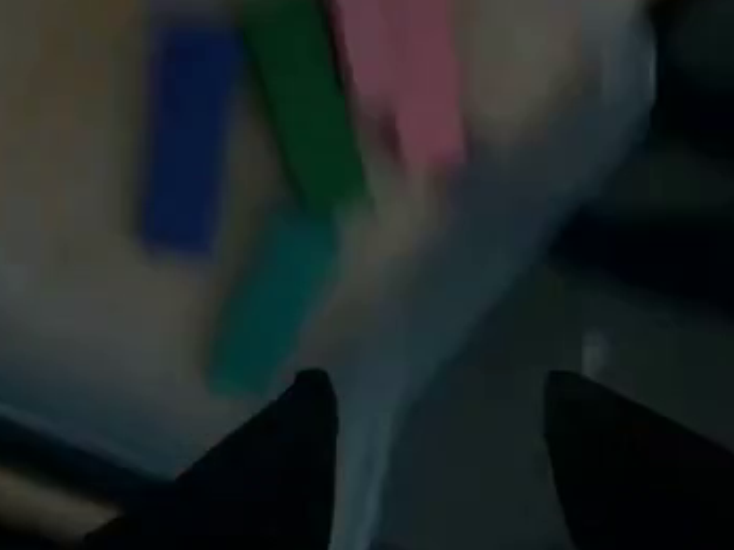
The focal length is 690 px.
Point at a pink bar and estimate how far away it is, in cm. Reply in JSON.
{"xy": [428, 113], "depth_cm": 22.6}
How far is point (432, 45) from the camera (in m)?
0.219
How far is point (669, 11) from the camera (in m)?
0.266
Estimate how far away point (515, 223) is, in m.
0.283
